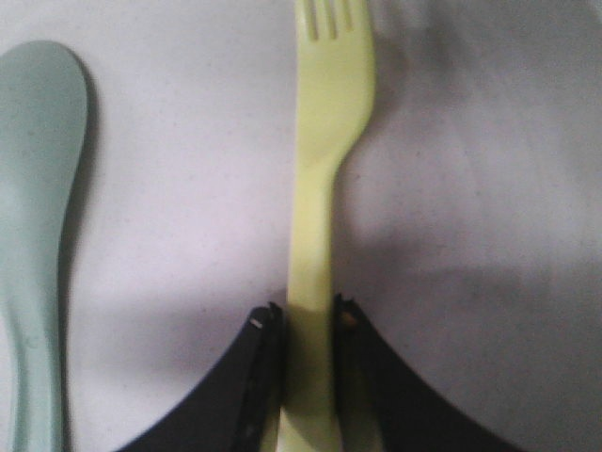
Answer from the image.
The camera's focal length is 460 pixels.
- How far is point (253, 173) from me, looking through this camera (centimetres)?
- Depth: 12.5 centimetres.
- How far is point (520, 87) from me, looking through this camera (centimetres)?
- Depth: 10.9 centimetres.
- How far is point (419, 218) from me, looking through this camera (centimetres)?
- Depth: 12.3 centimetres.
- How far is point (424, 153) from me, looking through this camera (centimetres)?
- Depth: 12.2 centimetres.
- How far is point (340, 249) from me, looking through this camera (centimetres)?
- Depth: 12.4 centimetres.
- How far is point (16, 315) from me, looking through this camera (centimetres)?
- Depth: 12.5 centimetres.
